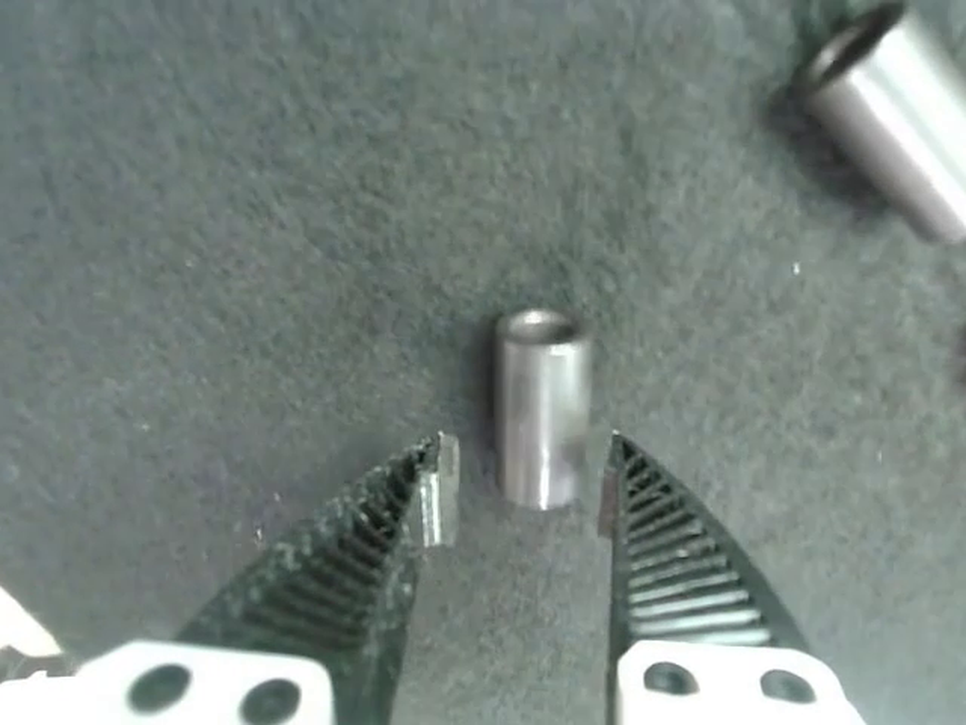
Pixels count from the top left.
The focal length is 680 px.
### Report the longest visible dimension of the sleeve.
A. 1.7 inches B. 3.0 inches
A

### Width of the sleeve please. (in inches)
0.7 inches

